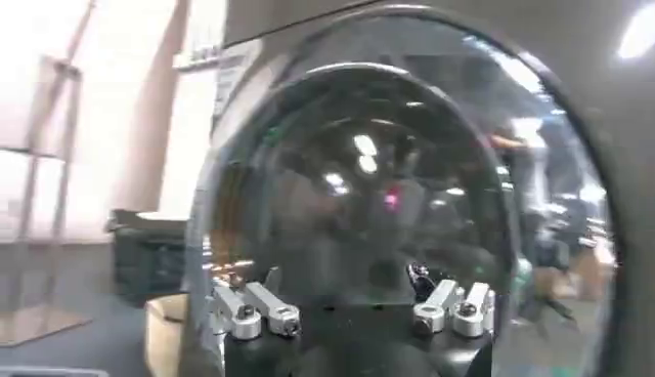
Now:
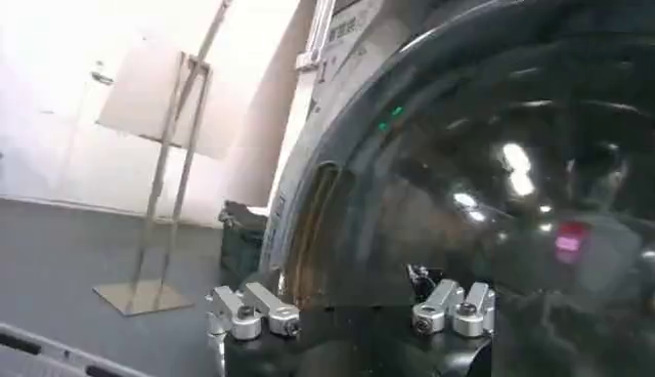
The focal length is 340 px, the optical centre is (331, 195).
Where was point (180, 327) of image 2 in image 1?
[81, 346]
